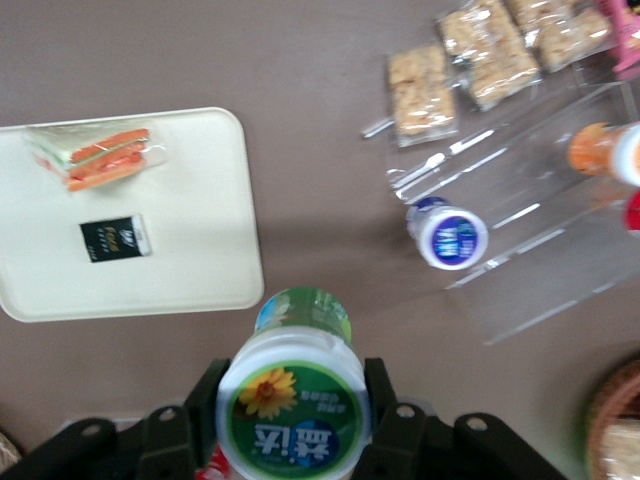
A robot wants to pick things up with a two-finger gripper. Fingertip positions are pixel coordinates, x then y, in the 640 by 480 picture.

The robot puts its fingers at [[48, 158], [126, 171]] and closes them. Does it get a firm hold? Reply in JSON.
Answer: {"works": false, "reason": "slips"}

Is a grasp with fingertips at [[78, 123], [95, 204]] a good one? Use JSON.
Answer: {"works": true}

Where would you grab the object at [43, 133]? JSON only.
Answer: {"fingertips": [[45, 119], [71, 197]]}

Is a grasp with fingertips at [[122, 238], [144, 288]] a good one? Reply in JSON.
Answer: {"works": false, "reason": "finger_hits_object"}

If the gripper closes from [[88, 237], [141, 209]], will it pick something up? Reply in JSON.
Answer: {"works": true}

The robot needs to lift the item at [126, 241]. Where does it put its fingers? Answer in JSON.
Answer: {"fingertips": [[112, 208], [127, 262]]}

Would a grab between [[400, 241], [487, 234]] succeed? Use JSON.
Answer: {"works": true}

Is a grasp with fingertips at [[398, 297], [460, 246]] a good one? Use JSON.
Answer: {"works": false, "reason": "finger_hits_object"}

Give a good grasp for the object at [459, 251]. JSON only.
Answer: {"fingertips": [[415, 261], [473, 201]]}

